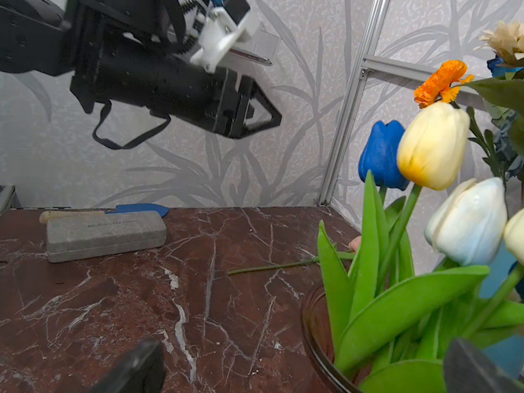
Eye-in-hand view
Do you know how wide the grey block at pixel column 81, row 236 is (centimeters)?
Approx. 6.4 centimeters

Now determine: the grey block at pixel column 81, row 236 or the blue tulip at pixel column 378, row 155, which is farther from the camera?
The grey block

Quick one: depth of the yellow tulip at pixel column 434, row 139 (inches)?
Approx. 6.5 inches

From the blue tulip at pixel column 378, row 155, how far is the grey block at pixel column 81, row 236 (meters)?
Approx. 0.476 meters

